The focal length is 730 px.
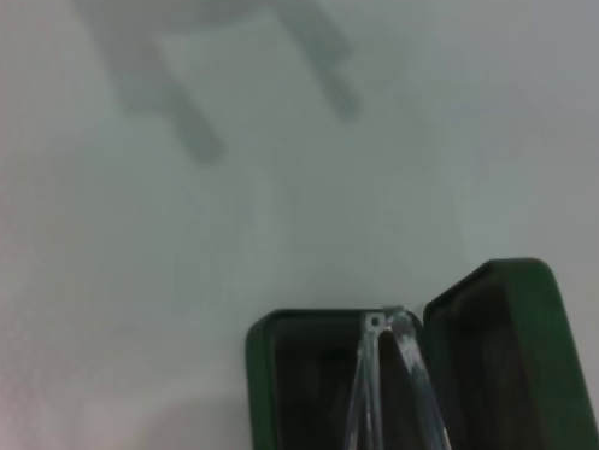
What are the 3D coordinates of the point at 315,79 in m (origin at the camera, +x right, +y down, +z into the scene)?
(0.006, -0.060, 0.300)

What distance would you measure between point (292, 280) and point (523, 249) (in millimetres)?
119

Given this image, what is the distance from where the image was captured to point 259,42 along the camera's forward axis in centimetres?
29.3

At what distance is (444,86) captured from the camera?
337 millimetres

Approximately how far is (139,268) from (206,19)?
107 millimetres

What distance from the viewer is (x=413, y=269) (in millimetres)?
290

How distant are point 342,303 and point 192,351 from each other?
62mm

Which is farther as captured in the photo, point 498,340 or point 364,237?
point 364,237

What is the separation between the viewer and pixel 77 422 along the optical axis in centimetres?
21.2

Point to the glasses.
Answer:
[375,409]

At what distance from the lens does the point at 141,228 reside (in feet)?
0.793

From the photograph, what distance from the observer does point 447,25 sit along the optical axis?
35.4 centimetres

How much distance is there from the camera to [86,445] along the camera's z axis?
8.31 inches

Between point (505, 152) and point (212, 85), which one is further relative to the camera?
point (505, 152)

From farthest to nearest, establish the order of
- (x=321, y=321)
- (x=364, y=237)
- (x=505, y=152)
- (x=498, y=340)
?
(x=505, y=152)
(x=364, y=237)
(x=321, y=321)
(x=498, y=340)

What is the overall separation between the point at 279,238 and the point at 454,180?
95 millimetres

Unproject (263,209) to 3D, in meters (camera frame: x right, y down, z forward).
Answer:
(-0.013, -0.006, 0.266)

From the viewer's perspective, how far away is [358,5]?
0.329 m
